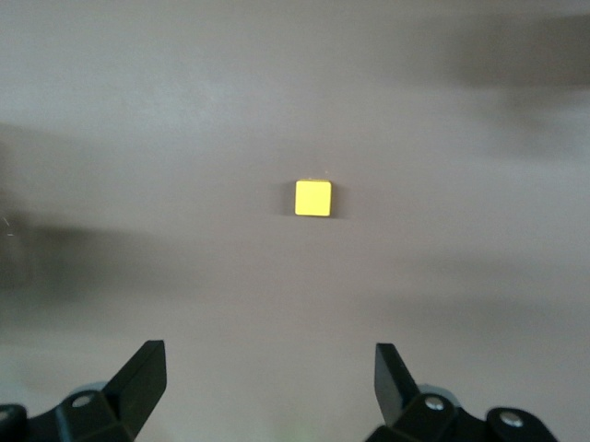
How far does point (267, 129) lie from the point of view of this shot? 560 mm
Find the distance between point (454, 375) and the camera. 602 mm
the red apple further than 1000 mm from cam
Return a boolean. not in view
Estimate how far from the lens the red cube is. no red cube in view
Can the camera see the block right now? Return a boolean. true
